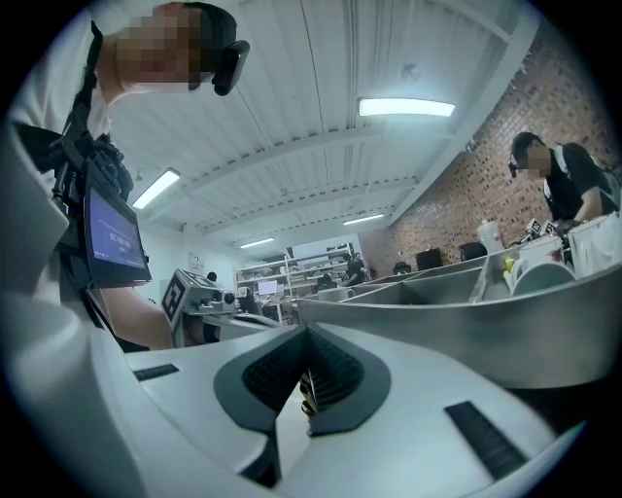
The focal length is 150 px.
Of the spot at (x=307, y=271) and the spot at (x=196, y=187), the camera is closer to the spot at (x=196, y=187).
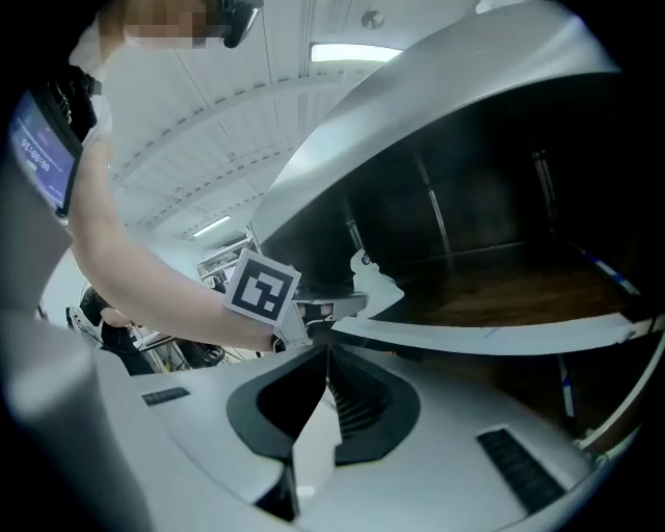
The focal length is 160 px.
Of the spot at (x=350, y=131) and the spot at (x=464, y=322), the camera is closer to the spot at (x=350, y=131).
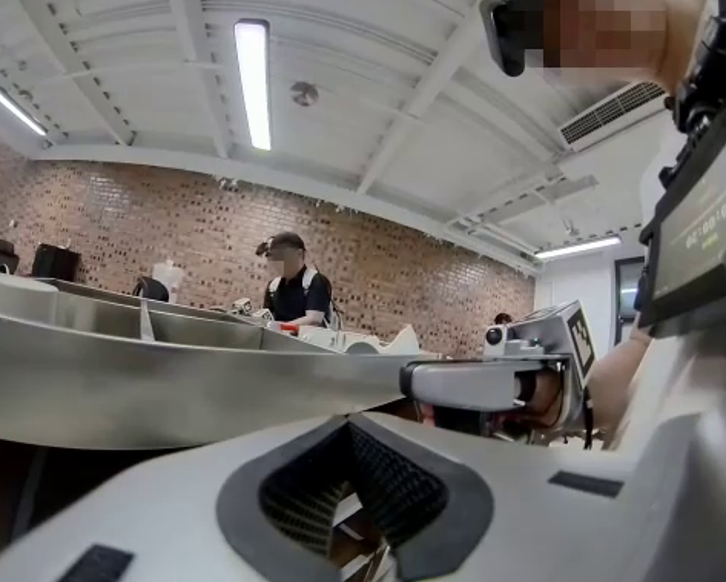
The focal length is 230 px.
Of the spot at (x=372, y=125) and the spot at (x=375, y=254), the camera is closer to the spot at (x=372, y=125).
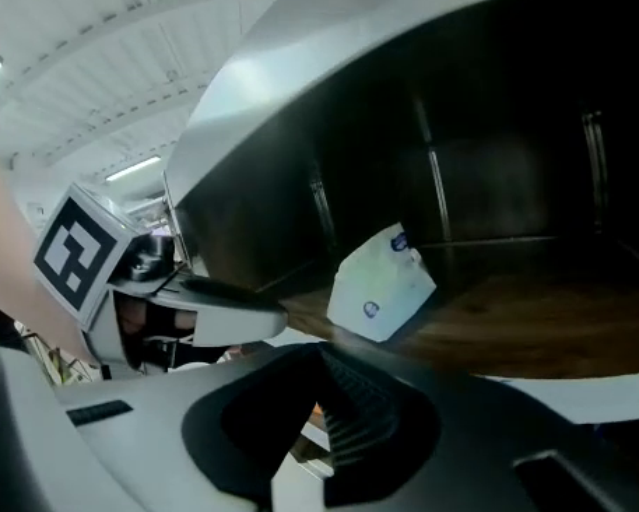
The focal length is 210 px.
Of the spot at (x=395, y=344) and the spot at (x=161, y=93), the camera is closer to the spot at (x=395, y=344).
